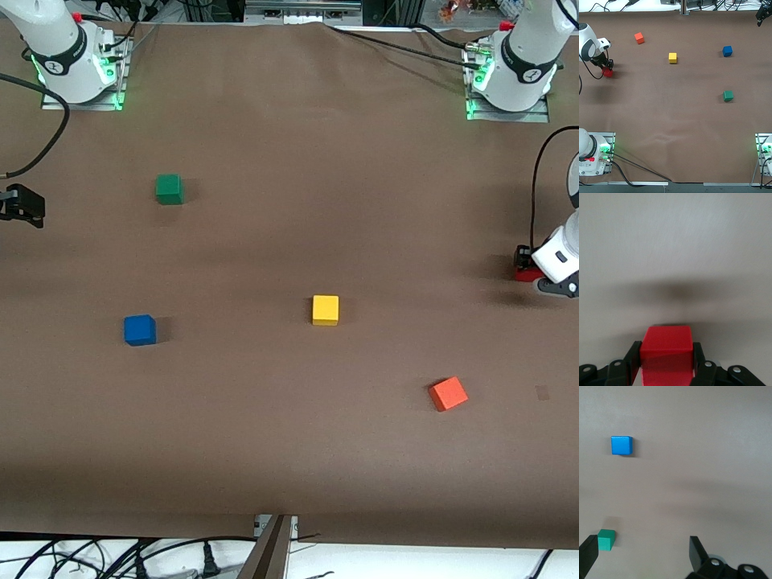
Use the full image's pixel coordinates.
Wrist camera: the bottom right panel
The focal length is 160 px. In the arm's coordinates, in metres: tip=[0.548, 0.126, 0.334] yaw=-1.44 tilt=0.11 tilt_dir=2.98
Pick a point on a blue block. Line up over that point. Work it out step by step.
Blue block: at (622, 445)
Spot straight below the gripper: (654, 478)
Gap right in the picture: about -0.086 m
Gap up in the picture: about 0.102 m
Picture right, in the arm's axes = (cos(yaw), sin(yaw)) = (cos(-1.44), sin(-1.44)) = (0.130, -0.991)
Picture up, in the arm's axes = (-sin(yaw), cos(yaw)) = (0.991, 0.130)
Move = gap right * picture right + gap up * picture up = -0.086 * (0.130, -0.991) + 0.102 * (0.991, 0.130) = (0.090, 0.098) m
Goal = tip + move = (0.548, 0.126) + (0.090, 0.098) = (0.638, 0.224) m
Distance to move = sqrt(0.090^2 + 0.098^2) = 0.133 m
Lined up before the move (within 0.02 m)? 0.133 >= 0.02, so no
